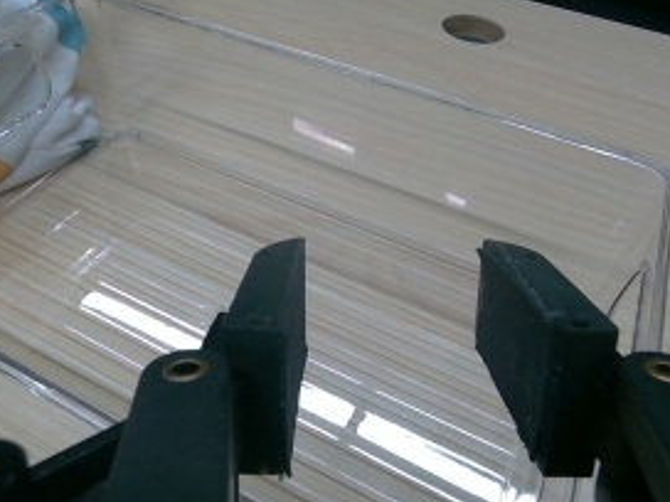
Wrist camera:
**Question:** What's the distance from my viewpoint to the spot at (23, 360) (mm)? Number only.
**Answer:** 202

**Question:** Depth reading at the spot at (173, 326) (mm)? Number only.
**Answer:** 216

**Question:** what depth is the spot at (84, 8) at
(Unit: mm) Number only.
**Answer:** 396

